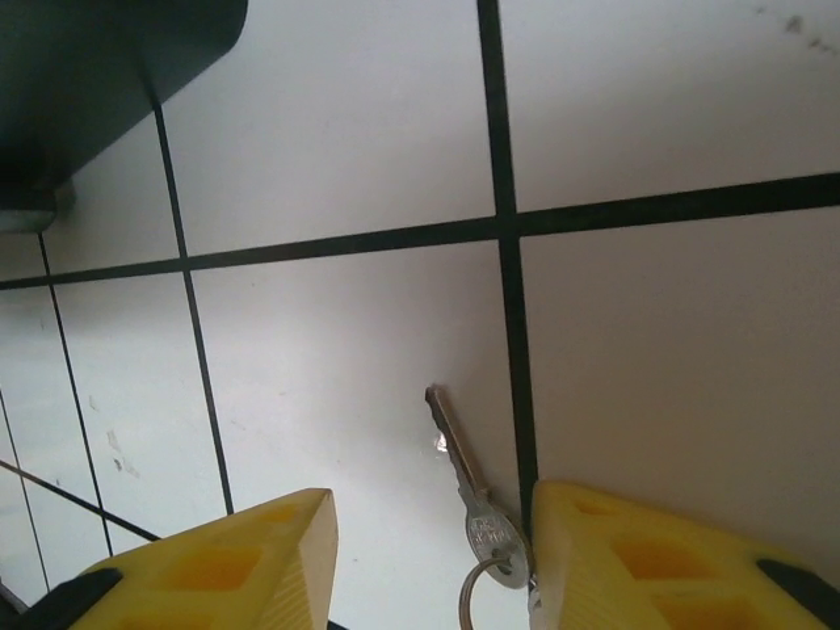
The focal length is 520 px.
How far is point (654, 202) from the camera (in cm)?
7.3
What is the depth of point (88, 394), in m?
0.20
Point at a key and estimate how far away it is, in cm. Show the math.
Pixel: (494, 537)
Edges: (425, 397), (520, 587)
Size in pixels = √((520 − 425)² + (587 − 397)²) = 212 px
True size ≈ 4.0 cm
Distance = focal length × true size ÷ size in pixels = 520 × 4.0 ÷ 212 = 9.8 cm
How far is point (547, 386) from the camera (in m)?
0.09
